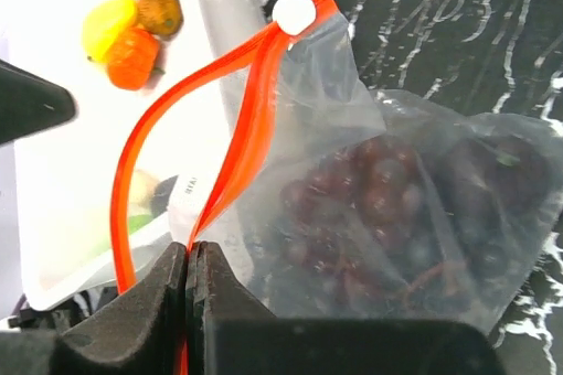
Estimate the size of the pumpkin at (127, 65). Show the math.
Real size ≈ 7.6 cm
Edge pixels: (118, 86), (145, 31)
Size in pixels = sqrt((145 - 118)^2 + (86 - 31)^2) = 61 px
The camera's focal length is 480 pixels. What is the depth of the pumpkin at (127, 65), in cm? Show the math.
Distance from the camera = focal length * real size / size in pixels = 480 * 7.6 / 61 = 59.8 cm
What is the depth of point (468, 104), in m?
0.339
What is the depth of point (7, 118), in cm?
23.3
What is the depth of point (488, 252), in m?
0.313
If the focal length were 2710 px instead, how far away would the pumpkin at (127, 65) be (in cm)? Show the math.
Distance from the camera = focal length * real size / size in pixels = 2710 * 7.6 / 61 = 337.6 cm
